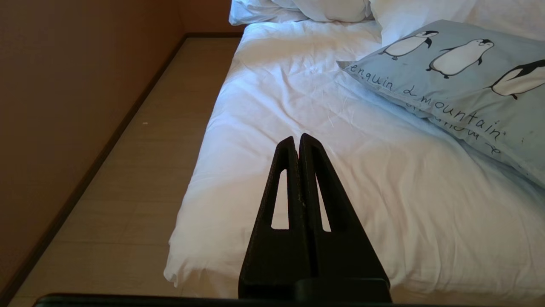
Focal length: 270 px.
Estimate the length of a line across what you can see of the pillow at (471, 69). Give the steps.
True size ~ 23.5 cm
Endpoints: (439, 127), (494, 31)
Size in the image = sqrt((494 - 439)**2 + (127 - 31)**2) = 111 px
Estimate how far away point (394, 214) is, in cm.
45.3
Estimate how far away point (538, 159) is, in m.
0.42
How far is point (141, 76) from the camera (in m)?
1.75
